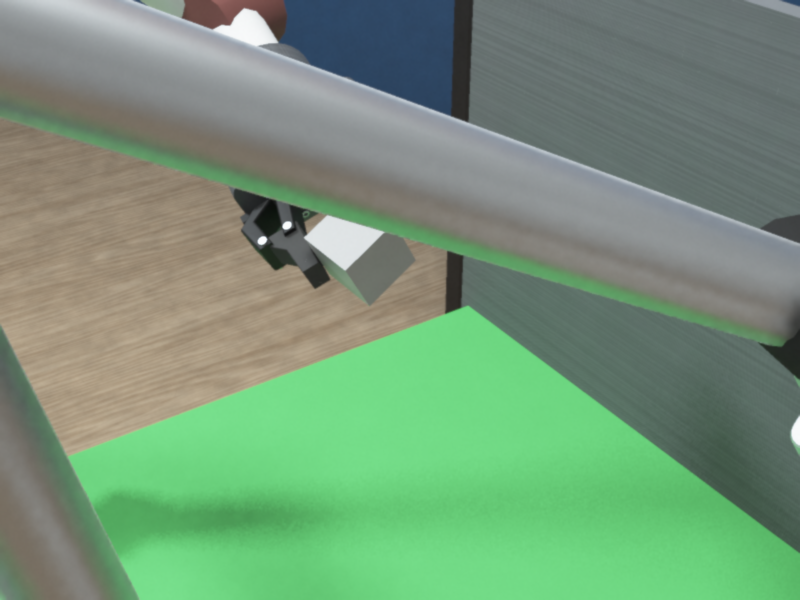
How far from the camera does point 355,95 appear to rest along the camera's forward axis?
369 mm

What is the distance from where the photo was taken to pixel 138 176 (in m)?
3.26

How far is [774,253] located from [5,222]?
285.9 centimetres

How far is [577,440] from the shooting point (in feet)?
3.19

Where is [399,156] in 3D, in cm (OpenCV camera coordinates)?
(0.0, -5.0, 37.1)

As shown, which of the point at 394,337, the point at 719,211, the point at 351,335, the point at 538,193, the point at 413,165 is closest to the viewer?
the point at 413,165

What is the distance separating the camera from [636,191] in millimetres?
430

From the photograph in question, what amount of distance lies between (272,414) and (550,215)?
0.64m

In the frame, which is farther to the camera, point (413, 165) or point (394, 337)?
point (394, 337)

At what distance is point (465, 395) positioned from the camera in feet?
3.37

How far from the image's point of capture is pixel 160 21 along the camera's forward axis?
0.34 meters

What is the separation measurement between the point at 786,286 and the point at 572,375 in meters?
0.58

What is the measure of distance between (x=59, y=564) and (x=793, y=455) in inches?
23.60

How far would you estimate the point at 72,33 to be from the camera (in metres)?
0.32

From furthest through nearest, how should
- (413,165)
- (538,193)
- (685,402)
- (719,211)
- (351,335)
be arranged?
1. (351,335)
2. (685,402)
3. (719,211)
4. (538,193)
5. (413,165)

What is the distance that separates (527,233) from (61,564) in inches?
8.84

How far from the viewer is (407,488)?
91.7 cm

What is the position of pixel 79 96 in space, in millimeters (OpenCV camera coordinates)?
(-98, -62, 324)

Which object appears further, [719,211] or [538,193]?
[719,211]

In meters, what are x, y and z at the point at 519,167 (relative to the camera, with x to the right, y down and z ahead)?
(0.045, -0.049, 0.396)

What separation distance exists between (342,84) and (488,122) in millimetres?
676

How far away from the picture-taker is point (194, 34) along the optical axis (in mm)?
343

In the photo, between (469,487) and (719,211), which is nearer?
(719,211)
